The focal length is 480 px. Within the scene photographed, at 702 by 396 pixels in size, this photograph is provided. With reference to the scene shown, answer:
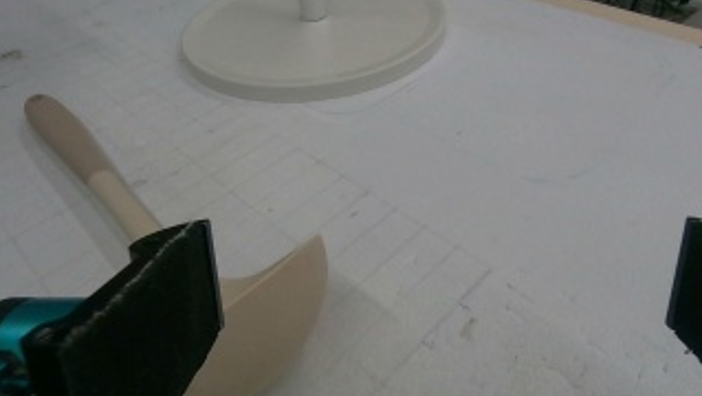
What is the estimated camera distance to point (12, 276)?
0.238 m

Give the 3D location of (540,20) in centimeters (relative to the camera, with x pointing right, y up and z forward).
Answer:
(15.0, 14.0, 37.2)

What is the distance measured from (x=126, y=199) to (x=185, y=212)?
0.031 meters

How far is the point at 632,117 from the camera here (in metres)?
0.272

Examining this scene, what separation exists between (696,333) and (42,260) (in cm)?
26.6

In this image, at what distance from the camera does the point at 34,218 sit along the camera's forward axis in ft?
0.871

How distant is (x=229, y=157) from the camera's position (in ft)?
0.938

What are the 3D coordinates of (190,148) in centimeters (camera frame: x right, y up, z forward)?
(-9.5, 2.9, 29.7)

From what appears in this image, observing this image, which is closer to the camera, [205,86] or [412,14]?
[205,86]

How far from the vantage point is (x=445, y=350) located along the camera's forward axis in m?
0.182

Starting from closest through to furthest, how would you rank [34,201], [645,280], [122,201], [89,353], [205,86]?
[89,353], [645,280], [122,201], [34,201], [205,86]

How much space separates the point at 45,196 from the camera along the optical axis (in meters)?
0.279

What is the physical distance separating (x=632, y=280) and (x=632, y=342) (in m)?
0.031

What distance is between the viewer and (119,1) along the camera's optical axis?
489mm

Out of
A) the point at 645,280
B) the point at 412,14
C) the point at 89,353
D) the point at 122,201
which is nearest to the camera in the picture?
the point at 89,353

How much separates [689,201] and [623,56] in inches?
5.72

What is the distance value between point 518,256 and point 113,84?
1.020 ft

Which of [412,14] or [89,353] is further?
[412,14]

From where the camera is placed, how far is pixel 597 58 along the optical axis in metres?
0.324

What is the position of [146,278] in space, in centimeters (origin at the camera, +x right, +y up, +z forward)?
(-2.9, -1.1, 6.9)

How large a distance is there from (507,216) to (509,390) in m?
0.088

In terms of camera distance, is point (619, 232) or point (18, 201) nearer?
point (619, 232)

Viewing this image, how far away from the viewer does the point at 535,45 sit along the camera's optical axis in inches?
13.63
